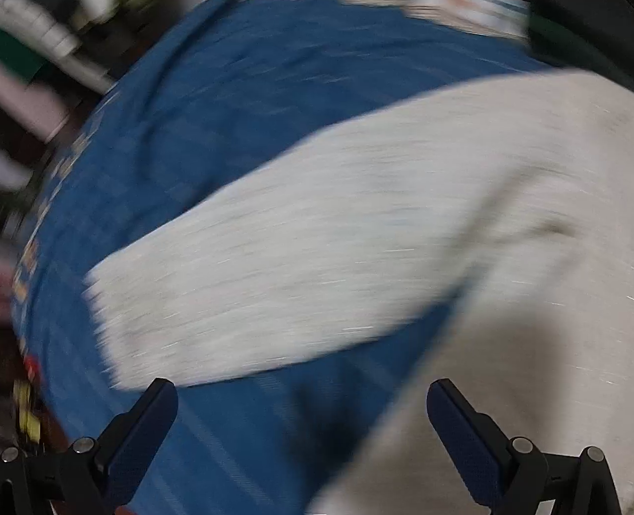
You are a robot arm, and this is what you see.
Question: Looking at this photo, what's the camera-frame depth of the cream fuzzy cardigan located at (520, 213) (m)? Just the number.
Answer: 0.167

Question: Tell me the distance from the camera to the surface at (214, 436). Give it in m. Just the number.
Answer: 0.184

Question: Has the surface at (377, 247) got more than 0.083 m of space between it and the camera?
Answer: Yes.

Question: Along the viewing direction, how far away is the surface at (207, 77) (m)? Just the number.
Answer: 0.362

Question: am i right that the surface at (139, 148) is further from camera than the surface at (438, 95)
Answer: Yes.

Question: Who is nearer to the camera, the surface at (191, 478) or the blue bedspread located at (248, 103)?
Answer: surface at (191, 478)

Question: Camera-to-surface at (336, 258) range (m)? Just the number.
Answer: 0.183

